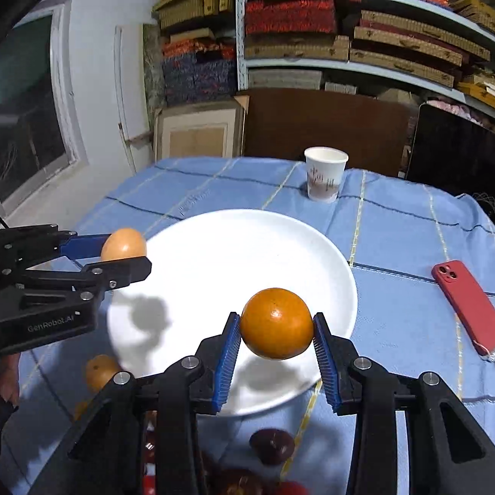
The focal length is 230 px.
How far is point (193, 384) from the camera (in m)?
0.07
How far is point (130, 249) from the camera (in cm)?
14.4
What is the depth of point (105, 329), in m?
0.21
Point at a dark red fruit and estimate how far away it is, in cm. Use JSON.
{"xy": [272, 446], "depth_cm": 12.9}
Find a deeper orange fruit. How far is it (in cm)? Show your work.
Location: (277, 323)
Edges: (263, 289), (288, 359)
Apparent span = sqrt((288 - 263)^2 + (359 - 289)^2) = 74 px
Physical span: about 3.6 cm
Depth = focal length * physical span / apparent span = 230 * 3.6 / 74 = 11.2 cm
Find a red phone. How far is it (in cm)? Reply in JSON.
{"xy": [468, 307], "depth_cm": 22.4}
